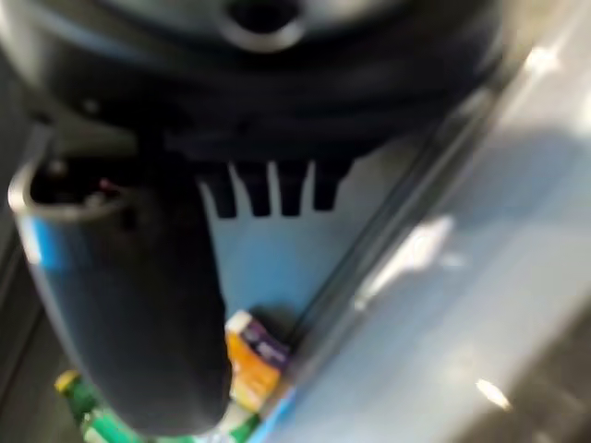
Please tell me the depth of pixel (456, 245) as seen from the camera. -> approximately 66 mm
Let me know the depth of pixel (218, 360). -> approximately 66 mm
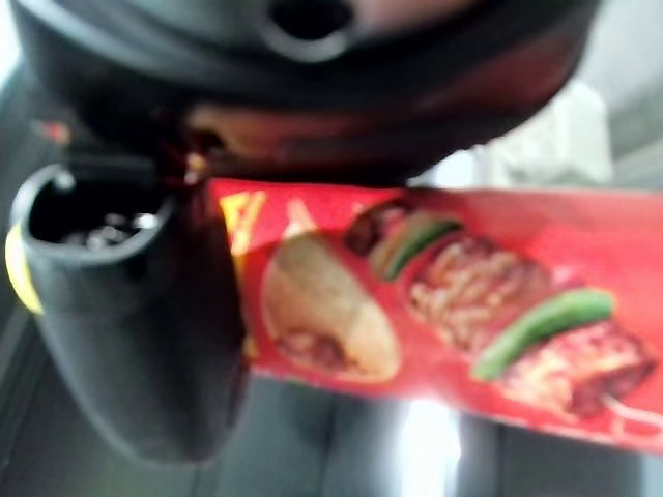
Please tell me the depth of pixel (377, 390) as seen from the camera. -> approximately 80 mm
Let me know the depth of pixel (603, 278). -> approximately 64 mm
